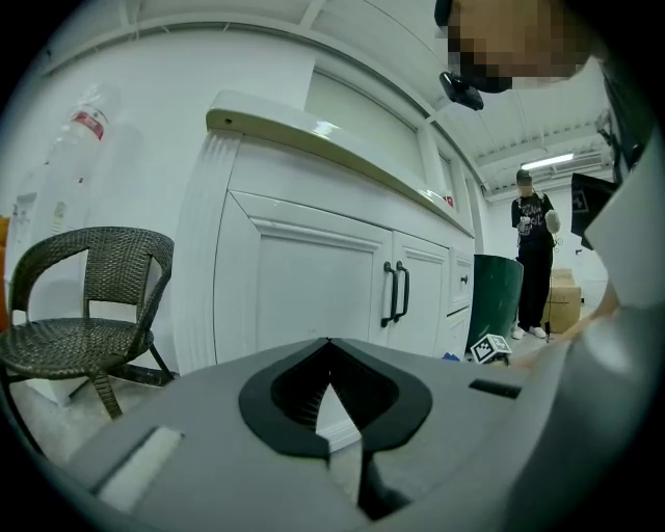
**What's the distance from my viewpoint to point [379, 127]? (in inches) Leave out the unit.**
50.6

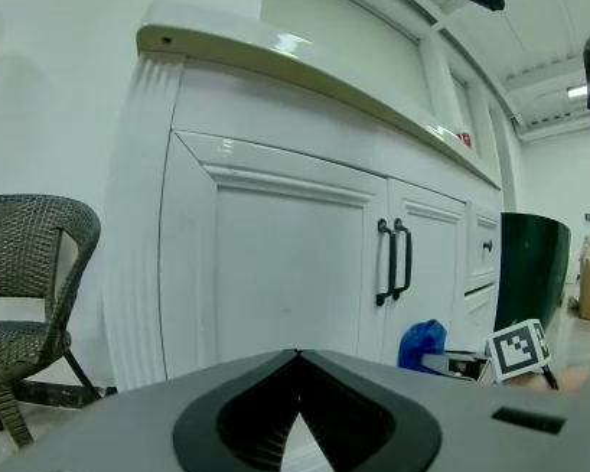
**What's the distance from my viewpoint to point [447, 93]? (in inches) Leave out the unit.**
56.8

